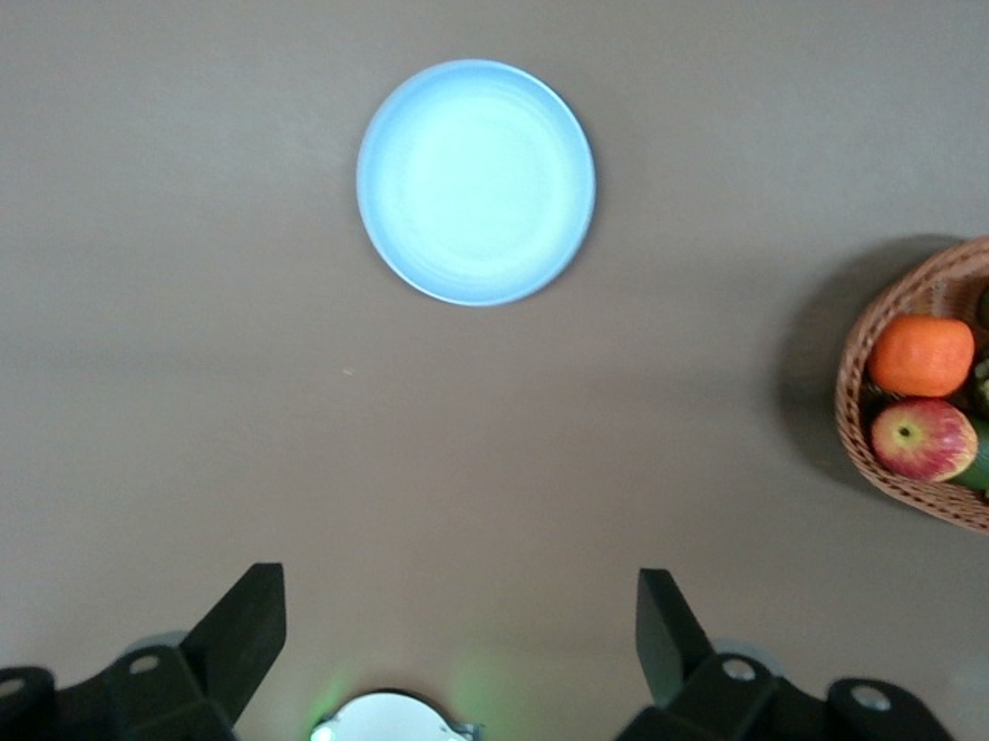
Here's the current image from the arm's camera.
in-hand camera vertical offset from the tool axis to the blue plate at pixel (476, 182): Up: 200 millimetres.
